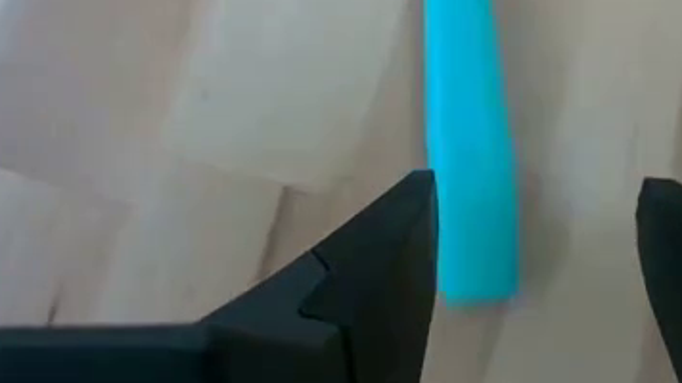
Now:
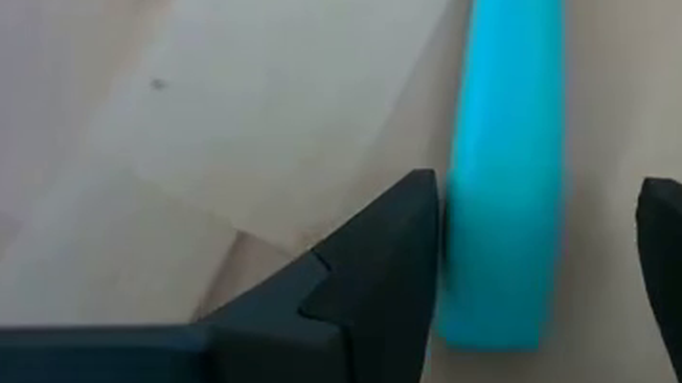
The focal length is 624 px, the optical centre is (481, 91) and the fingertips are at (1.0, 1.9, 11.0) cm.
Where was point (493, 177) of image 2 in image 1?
[460, 159]
